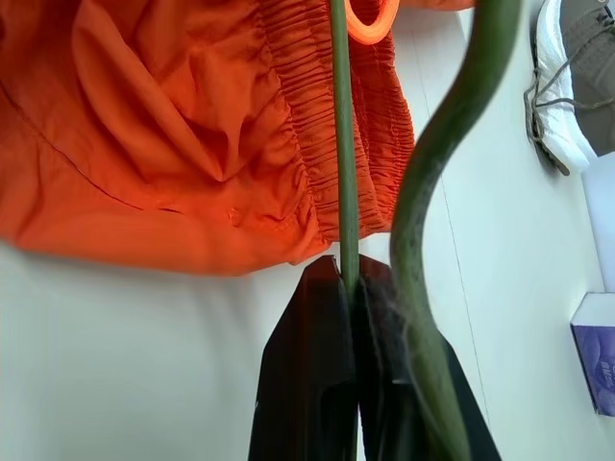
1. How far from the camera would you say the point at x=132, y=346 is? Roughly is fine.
0.13 metres
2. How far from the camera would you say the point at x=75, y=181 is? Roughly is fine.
0.11 metres
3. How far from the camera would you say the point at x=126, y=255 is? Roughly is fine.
0.12 metres
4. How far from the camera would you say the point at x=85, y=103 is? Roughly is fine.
0.11 metres
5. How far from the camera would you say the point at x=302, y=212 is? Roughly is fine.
0.15 metres
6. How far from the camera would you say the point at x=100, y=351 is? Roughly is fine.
0.12 metres
